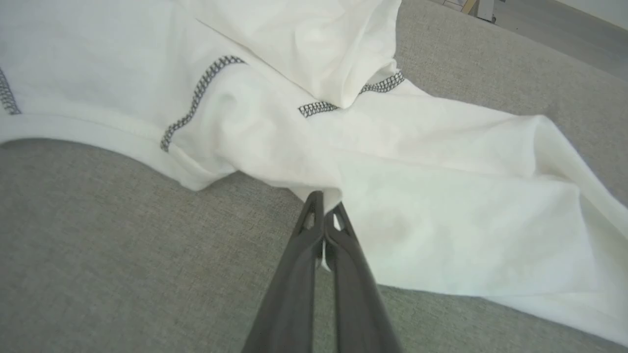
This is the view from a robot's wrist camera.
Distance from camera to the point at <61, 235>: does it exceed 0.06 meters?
Yes
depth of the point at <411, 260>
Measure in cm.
It's about 11.6 centimeters away.
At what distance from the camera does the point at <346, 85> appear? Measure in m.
That's 0.137 meters.
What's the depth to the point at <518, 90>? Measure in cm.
It's about 16.6 centimeters away.
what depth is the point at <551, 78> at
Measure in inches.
Maybe 6.9 inches.
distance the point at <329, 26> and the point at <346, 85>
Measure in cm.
The distance is about 4.0 centimeters.
